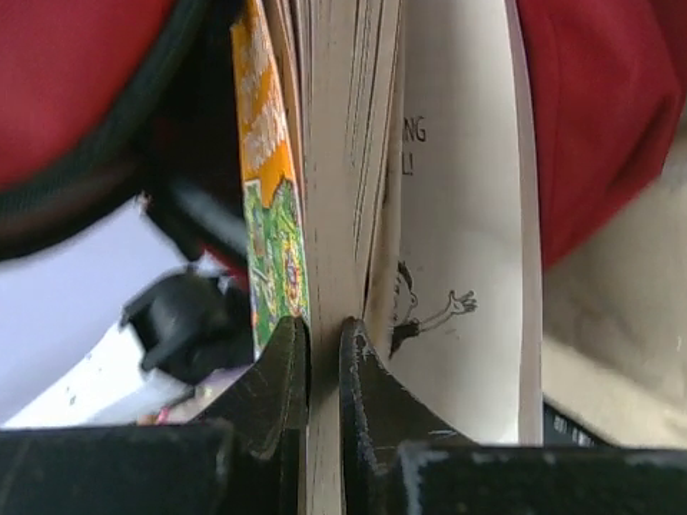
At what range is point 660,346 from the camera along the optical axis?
229 millimetres

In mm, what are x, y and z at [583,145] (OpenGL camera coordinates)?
(70, 33, -167)

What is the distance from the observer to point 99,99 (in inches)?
6.35

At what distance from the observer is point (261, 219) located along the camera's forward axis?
7.07 inches

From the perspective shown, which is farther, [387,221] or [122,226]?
[122,226]

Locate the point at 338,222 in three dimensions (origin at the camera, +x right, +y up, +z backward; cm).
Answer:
(-0.1, 0.8, -13.7)

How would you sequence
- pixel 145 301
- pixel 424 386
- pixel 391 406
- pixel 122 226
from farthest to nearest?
pixel 122 226, pixel 145 301, pixel 424 386, pixel 391 406

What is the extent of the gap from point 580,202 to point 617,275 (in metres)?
0.069

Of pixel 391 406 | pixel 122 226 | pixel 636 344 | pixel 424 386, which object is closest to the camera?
pixel 391 406

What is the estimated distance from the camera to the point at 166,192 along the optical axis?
250mm

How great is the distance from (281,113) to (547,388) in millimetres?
225

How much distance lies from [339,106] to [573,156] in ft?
0.258

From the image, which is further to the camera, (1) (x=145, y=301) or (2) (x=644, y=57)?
(1) (x=145, y=301)

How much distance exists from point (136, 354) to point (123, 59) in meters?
0.313

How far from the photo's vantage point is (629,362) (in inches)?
9.63

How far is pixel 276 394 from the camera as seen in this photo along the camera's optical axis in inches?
3.64

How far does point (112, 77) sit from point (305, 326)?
0.305 feet

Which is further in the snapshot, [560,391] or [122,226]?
[122,226]

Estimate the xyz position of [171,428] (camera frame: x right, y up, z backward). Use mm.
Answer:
(-11, -10, -34)

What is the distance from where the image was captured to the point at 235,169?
230 millimetres

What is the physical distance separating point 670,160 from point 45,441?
0.709 ft

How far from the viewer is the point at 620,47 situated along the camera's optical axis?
0.147 metres

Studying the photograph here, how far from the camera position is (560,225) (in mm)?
187
